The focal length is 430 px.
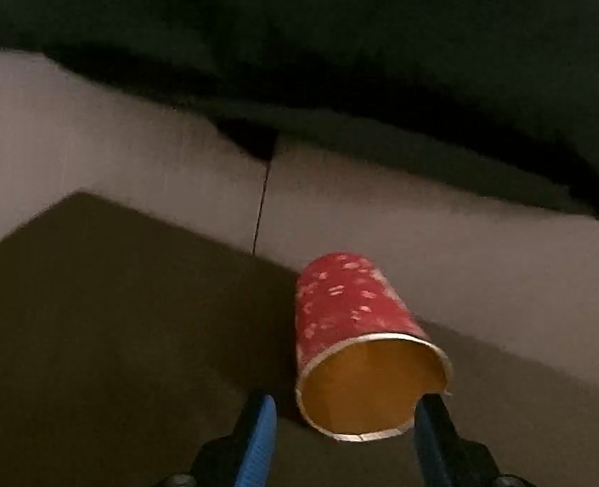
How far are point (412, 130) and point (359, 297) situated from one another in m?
0.095

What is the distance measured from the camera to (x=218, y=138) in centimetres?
27.9

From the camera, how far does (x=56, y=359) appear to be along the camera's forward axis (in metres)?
0.185

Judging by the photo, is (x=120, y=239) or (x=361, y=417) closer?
(x=361, y=417)

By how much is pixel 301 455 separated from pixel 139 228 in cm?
19.4

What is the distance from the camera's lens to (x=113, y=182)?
0.325 m

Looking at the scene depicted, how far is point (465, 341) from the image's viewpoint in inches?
10.49

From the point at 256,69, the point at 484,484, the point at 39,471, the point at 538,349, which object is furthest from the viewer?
the point at 538,349

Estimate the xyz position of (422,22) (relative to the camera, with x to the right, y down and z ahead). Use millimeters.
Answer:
(56, -108, 184)

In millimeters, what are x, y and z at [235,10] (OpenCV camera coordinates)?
(-36, -124, 206)

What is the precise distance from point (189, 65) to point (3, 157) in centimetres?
27.3

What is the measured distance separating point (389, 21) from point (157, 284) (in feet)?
0.630

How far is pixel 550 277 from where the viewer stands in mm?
245

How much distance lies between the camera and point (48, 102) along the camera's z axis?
12.25 inches

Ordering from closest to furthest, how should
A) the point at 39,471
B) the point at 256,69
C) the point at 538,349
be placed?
the point at 39,471
the point at 256,69
the point at 538,349

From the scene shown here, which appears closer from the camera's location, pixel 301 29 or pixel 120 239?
pixel 301 29

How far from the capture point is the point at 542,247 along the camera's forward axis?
23.9 cm

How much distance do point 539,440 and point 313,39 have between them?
25.2 centimetres

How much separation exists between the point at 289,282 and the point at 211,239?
6.5 centimetres

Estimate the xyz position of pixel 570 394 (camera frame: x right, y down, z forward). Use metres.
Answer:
(0.184, 0.100, 0.241)

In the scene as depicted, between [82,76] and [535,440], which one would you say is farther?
[82,76]

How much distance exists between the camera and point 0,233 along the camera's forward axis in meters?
0.414

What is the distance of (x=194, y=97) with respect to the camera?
0.791 ft
